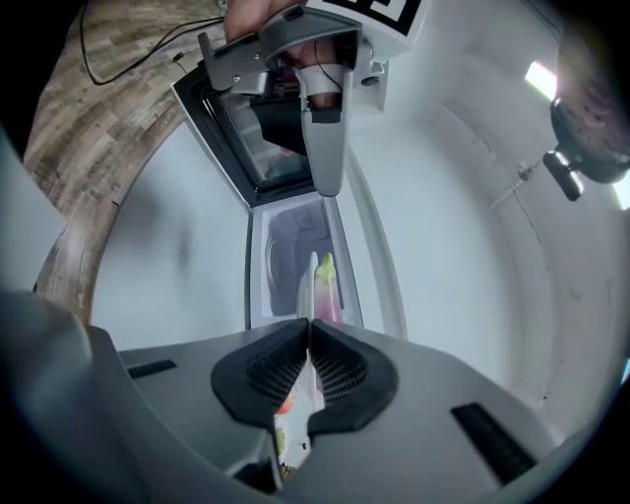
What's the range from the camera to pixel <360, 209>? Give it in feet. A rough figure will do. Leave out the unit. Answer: 5
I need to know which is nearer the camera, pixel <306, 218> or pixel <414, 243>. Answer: pixel <306, 218>
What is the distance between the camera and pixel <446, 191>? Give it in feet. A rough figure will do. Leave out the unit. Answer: 4
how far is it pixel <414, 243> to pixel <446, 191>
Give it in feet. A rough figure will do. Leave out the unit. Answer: 3
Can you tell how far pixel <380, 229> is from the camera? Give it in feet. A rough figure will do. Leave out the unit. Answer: 5
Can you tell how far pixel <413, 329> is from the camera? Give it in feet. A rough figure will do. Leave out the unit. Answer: 3
